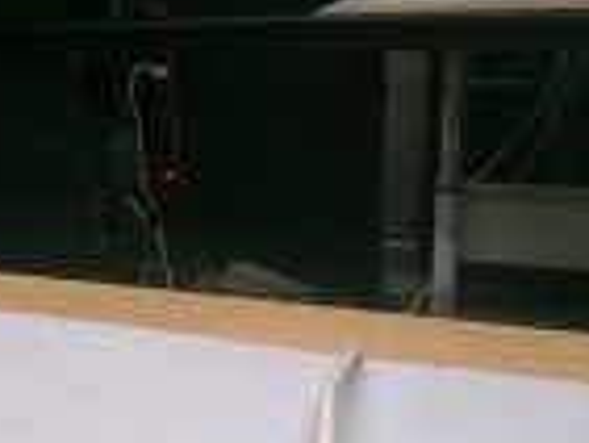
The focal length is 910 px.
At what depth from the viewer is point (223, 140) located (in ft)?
7.556

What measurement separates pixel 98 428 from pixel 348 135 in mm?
1741

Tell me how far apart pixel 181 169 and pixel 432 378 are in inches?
77.59

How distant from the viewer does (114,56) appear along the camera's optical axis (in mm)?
2119

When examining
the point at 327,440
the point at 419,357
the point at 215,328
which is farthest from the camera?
the point at 215,328

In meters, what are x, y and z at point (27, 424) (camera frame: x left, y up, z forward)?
(0.117, -0.089, 0.381)

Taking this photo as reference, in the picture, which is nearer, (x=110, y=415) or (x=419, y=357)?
(x=110, y=415)

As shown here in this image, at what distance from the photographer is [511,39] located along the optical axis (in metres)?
1.132

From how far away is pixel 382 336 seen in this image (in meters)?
0.503

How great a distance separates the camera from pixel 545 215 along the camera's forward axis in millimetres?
1814

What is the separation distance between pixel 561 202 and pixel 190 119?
0.963 m

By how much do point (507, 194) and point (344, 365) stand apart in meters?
1.459

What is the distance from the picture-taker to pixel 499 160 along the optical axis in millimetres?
2213

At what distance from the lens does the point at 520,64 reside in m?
2.148

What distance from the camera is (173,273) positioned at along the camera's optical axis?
227.7 centimetres

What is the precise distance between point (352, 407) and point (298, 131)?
178.0 centimetres

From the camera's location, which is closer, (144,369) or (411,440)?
(411,440)

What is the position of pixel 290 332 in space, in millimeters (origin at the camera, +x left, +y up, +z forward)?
(4, -62, 512)

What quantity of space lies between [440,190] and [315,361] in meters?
1.385

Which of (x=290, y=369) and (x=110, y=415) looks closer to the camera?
(x=110, y=415)

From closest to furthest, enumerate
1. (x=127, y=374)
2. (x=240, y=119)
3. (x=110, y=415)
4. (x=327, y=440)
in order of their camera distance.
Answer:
1. (x=327, y=440)
2. (x=110, y=415)
3. (x=127, y=374)
4. (x=240, y=119)

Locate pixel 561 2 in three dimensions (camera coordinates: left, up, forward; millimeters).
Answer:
(-338, 280, 1281)

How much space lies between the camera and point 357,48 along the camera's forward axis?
1.187m
